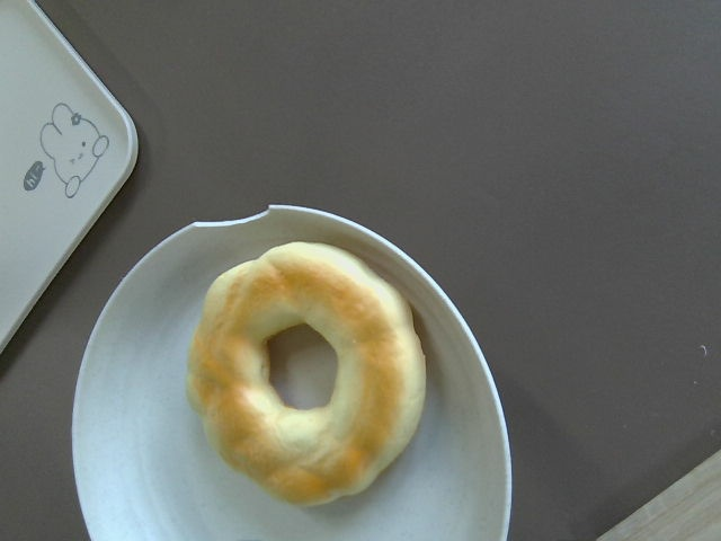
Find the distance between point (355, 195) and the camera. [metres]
roughly 0.319 meters

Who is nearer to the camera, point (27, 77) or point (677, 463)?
point (677, 463)

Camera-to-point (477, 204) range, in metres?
roughly 0.292 meters

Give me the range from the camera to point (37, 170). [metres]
roughly 0.414 meters

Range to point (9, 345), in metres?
roughly 0.436 meters

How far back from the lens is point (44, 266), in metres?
roughly 0.415 meters

